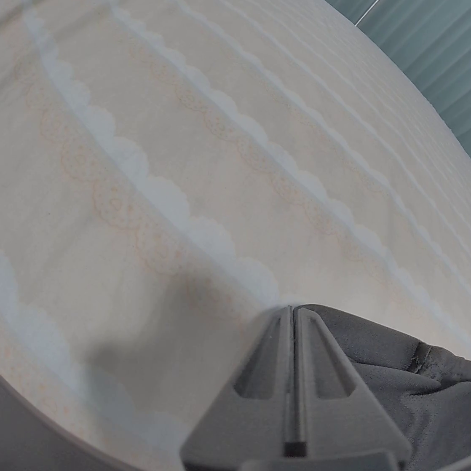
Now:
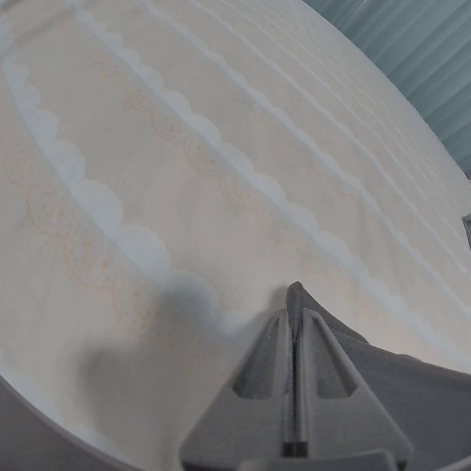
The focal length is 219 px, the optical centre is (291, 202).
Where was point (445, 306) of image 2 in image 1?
[461, 298]
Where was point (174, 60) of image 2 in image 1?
[215, 61]
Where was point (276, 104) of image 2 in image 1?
[310, 104]
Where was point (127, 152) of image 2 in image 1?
[186, 149]
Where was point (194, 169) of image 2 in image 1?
[248, 166]
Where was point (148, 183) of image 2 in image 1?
[210, 179]
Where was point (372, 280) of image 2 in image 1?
[399, 270]
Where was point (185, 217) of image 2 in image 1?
[245, 210]
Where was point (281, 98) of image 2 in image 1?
[313, 98]
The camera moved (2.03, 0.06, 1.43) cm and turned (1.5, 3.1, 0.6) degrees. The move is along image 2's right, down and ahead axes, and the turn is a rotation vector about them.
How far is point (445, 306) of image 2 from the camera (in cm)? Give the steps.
Same point in image 1: (461, 298)
Lens distortion: too large to triangulate
Estimated depth ≈ 21.0 cm
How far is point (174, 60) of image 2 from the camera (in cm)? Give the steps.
Same point in image 1: (215, 61)
Lens distortion: too large to triangulate
Estimated depth ≈ 14.3 cm
